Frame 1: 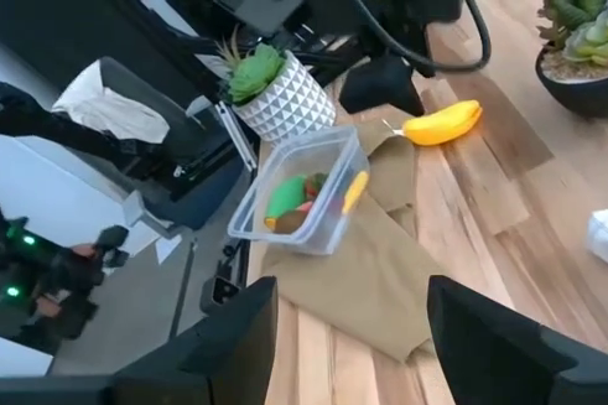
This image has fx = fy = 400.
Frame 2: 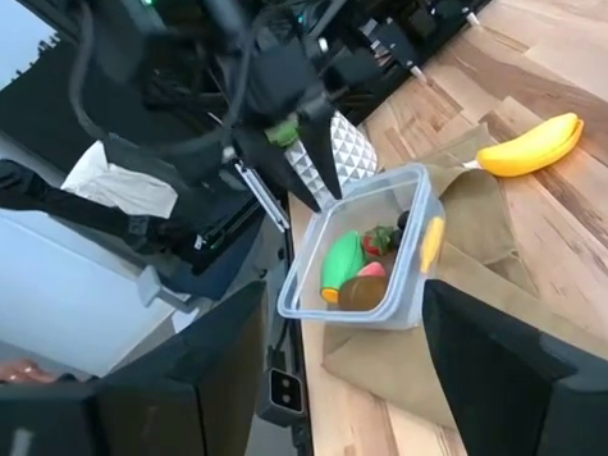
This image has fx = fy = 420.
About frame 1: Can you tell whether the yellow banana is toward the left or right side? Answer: right
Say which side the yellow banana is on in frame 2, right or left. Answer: right
